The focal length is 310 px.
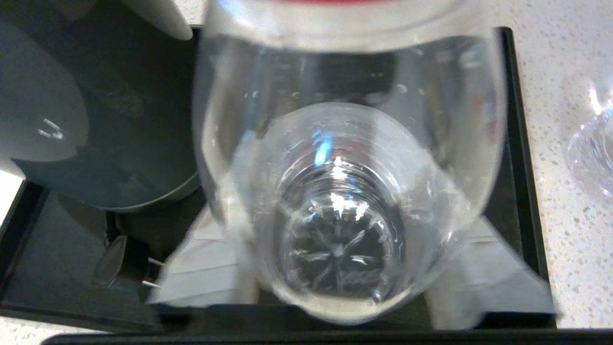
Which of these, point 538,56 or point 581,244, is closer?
point 581,244

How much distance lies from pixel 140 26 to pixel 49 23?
0.126 feet

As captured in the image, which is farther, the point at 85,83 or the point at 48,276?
the point at 48,276

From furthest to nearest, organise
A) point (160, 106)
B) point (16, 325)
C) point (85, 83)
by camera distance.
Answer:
point (16, 325) → point (160, 106) → point (85, 83)

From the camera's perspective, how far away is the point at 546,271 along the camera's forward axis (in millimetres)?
180

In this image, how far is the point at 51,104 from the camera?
127 mm

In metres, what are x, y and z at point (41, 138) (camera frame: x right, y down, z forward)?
(-0.120, -0.016, 0.139)

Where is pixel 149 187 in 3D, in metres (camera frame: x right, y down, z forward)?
(-0.102, 0.008, 0.197)

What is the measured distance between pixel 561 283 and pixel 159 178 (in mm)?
256

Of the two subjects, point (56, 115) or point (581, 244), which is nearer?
point (56, 115)

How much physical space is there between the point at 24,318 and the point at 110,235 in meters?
0.07

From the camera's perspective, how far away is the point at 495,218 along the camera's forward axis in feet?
0.65

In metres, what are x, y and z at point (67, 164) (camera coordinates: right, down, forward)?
(-0.124, -0.005, 0.159)

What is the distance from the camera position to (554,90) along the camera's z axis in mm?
233

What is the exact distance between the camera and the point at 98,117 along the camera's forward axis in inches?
5.65

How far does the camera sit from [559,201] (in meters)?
0.20

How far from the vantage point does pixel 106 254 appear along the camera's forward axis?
7.57 inches

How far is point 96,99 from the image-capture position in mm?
137

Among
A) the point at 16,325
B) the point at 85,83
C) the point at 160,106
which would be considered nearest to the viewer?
the point at 85,83

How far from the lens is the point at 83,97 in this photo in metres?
0.13

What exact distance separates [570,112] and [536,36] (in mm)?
74

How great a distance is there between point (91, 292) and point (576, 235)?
12.57 inches
